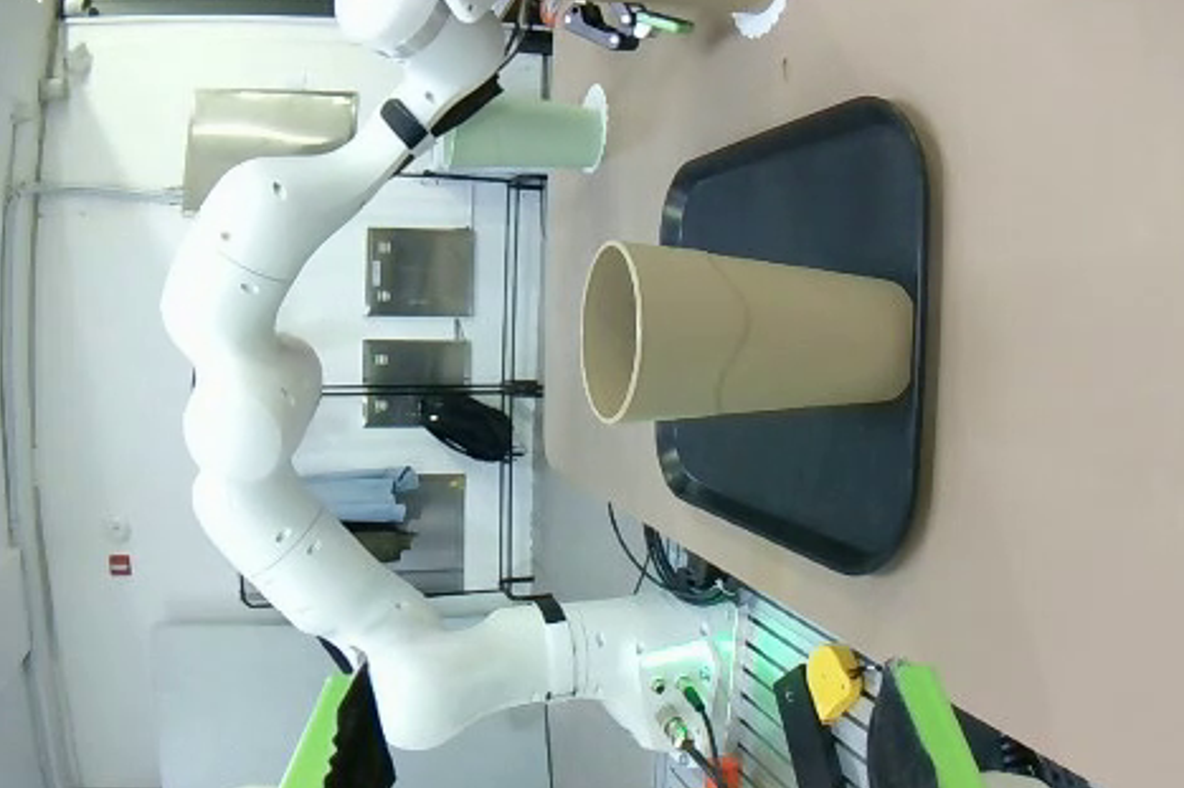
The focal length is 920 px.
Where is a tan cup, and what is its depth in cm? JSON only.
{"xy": [693, 333], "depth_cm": 39.8}
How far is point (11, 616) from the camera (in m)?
3.346
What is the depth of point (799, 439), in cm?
56.8
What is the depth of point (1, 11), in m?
2.885
